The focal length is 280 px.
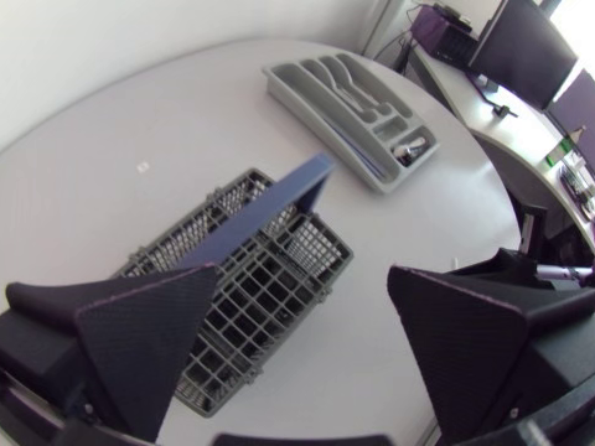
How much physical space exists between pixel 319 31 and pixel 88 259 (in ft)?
3.42

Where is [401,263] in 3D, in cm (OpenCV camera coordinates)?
(17.1, 6.9, 44.3)

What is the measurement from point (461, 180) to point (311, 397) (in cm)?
58.3

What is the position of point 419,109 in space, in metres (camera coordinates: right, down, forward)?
(0.352, -0.322, 0.707)

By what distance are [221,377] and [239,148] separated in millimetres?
371

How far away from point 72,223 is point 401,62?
1.50 metres

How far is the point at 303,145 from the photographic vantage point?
50.8cm

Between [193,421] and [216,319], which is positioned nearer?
[216,319]

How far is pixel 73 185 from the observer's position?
34.7 cm

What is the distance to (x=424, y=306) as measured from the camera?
0.08 metres

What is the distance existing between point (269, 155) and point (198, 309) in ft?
1.36

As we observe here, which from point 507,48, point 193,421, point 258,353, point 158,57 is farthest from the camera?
point 507,48

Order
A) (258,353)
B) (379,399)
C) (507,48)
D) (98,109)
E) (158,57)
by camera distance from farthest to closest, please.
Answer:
(507,48) > (158,57) > (98,109) > (379,399) > (258,353)

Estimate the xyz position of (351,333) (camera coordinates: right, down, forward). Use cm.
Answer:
(7.4, 15.6, 36.8)

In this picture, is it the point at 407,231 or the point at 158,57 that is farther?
the point at 158,57

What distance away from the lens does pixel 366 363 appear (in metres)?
0.35

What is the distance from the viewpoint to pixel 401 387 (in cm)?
34.4

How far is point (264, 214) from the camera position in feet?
0.57

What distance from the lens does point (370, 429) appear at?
0.30 metres

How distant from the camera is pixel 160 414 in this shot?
60 mm

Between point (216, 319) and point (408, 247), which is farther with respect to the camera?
point (408, 247)

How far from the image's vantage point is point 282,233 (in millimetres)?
278

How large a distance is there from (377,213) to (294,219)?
9.44 inches
